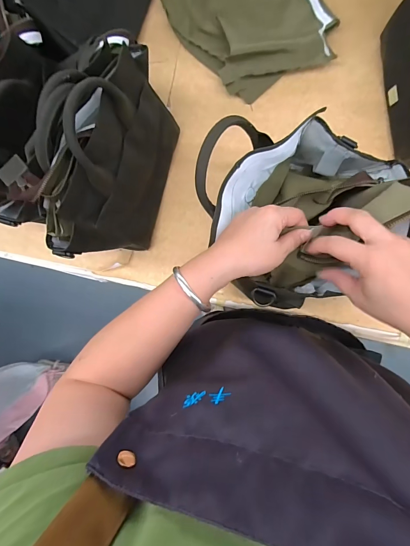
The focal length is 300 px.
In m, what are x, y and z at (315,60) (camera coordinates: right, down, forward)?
(0.192, -0.369, 0.521)

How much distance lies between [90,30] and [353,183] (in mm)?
524

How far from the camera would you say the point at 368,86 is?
1.699 feet

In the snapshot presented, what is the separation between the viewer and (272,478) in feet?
0.540

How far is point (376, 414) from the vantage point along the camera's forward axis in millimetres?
215

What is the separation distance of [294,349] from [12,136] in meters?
0.496

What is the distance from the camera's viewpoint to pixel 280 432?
0.629 feet

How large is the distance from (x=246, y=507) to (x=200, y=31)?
693 millimetres

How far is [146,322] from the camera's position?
290mm

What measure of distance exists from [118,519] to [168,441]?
46mm

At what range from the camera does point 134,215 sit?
48.0cm

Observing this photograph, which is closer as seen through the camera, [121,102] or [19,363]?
[121,102]

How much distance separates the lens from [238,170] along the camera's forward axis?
1.178ft

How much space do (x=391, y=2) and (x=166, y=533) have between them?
772 mm

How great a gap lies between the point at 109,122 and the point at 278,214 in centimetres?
25.5

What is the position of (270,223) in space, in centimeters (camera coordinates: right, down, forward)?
(6.6, -5.0, 30.0)

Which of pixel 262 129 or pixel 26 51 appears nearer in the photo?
pixel 26 51

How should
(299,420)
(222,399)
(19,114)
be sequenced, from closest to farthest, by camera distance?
(299,420) < (222,399) < (19,114)

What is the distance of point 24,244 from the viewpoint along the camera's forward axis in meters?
0.621

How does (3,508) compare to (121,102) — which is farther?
(121,102)

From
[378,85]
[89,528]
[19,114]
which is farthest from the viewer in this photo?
[378,85]

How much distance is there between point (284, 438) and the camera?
188 mm

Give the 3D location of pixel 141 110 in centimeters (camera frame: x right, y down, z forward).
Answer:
(-9.4, -24.0, 44.1)
